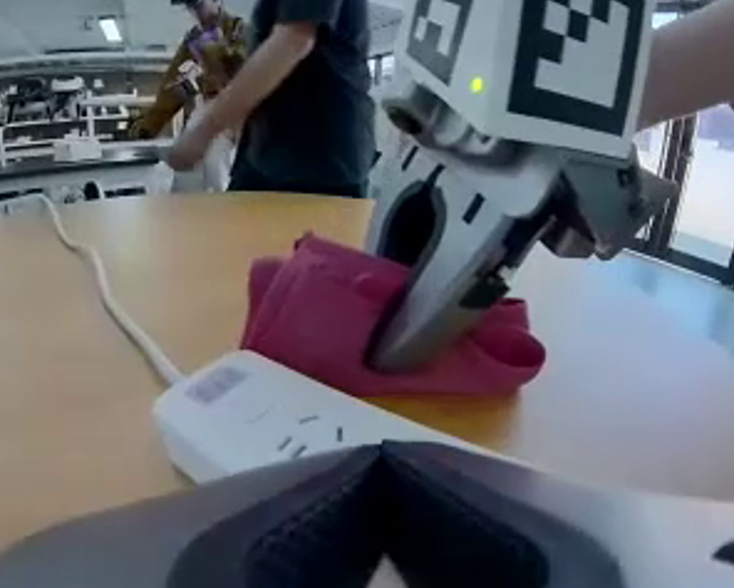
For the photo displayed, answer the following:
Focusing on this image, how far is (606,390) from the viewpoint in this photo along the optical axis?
8.50 inches

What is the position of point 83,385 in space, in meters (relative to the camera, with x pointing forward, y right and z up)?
(0.190, -0.165, -0.057)

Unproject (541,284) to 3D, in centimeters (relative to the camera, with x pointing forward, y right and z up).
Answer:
(38.3, 18.9, 0.9)

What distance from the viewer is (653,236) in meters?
3.06

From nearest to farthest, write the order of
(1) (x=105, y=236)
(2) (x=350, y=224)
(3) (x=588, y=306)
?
1. (3) (x=588, y=306)
2. (1) (x=105, y=236)
3. (2) (x=350, y=224)

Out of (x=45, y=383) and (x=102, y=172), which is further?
(x=102, y=172)

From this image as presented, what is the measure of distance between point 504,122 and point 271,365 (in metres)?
0.14

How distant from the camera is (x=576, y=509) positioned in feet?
0.22

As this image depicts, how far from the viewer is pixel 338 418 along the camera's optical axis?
0.15m

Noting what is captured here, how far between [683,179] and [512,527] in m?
4.08

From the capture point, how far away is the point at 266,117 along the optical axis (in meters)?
0.85

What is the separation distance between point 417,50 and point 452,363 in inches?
6.10

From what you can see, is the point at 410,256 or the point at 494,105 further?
the point at 410,256

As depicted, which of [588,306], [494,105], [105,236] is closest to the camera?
[494,105]

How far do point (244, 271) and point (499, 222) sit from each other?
0.29 metres

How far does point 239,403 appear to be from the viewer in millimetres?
151

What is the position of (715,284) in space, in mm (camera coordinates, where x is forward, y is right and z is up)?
(2594, 3083, 20)

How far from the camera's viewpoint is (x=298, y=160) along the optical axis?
0.88 metres

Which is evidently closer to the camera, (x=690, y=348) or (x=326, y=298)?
(x=326, y=298)

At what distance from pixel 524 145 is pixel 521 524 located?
12.5 centimetres

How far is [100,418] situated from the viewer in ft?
0.56

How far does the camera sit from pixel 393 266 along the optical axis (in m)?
0.18

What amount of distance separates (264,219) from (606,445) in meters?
0.53
